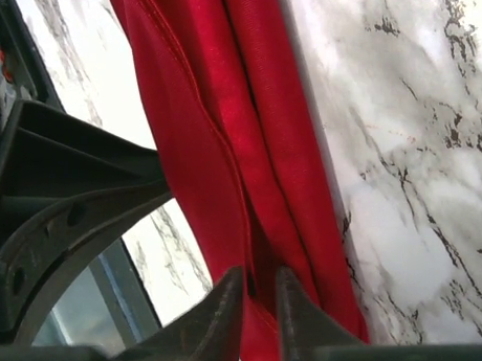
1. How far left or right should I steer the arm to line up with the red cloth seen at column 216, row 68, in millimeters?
Left 13 millimeters
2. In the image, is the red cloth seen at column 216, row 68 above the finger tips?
Yes
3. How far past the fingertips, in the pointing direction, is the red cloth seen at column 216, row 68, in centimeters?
4.5 centimeters
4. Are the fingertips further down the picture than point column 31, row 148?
Yes
